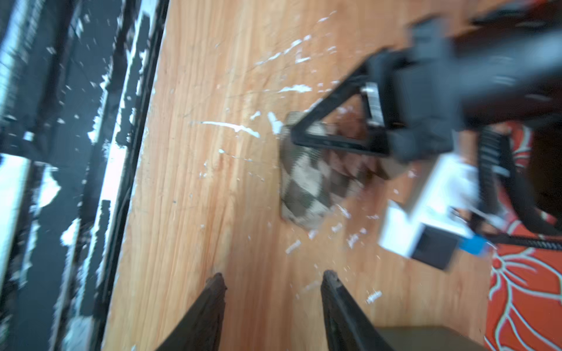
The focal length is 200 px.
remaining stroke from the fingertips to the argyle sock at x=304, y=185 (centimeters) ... 9
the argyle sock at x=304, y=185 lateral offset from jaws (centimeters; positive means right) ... 3
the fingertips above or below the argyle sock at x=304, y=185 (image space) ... below
